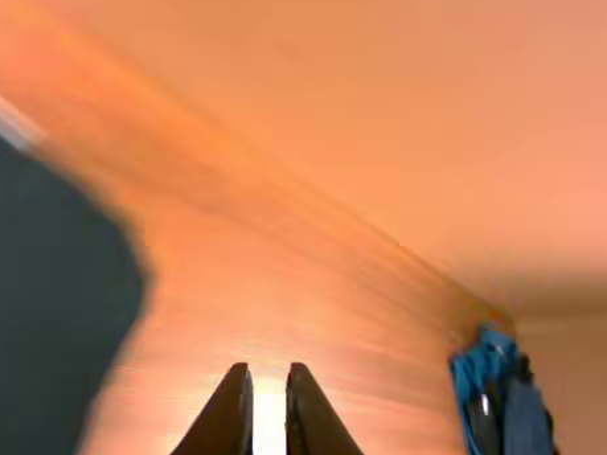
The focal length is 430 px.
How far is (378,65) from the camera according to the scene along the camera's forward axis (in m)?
0.355

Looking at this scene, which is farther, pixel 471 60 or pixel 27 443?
pixel 471 60

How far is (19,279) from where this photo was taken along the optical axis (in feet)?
0.783

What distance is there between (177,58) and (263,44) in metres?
0.076

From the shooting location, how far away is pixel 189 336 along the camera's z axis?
33.8cm

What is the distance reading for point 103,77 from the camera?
0.335m

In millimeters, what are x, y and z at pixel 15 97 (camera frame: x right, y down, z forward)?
(-196, -88, 276)

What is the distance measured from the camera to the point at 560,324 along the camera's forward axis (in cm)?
99.3

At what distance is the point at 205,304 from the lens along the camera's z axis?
0.358m

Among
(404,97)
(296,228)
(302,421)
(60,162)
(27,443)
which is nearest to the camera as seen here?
(302,421)

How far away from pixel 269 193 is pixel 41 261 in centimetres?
24.9

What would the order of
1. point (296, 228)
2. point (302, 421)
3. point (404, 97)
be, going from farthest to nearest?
point (296, 228)
point (404, 97)
point (302, 421)

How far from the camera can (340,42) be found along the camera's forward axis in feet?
1.101

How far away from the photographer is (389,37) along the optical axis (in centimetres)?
32.9

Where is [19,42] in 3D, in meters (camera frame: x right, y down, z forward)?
(-0.201, -0.130, 0.288)

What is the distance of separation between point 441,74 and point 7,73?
0.326m

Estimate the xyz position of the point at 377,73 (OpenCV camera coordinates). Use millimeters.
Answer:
(61, -128, 362)

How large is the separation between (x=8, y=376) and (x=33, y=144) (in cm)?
15.1

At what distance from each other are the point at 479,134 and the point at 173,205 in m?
0.298

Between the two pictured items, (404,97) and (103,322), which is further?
(404,97)

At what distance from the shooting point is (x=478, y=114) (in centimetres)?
40.4

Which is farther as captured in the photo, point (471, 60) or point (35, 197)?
point (471, 60)

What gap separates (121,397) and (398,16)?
0.331 metres
